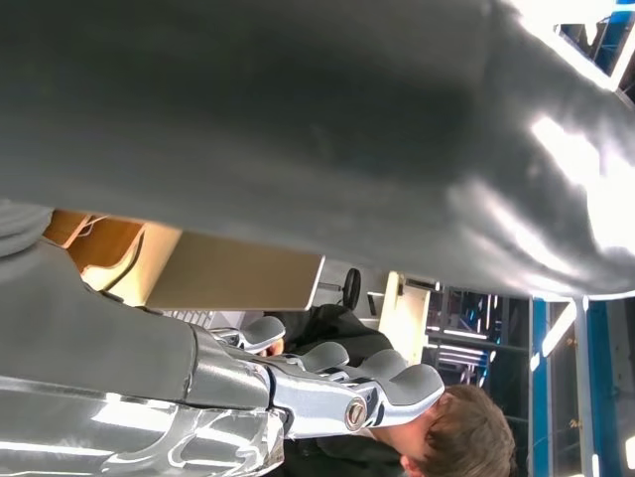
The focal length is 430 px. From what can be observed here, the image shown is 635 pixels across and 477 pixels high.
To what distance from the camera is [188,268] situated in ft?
1.700

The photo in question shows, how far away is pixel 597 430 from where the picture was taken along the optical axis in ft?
10.258

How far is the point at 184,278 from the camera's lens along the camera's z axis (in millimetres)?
511

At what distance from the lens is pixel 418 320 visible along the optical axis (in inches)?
116.32
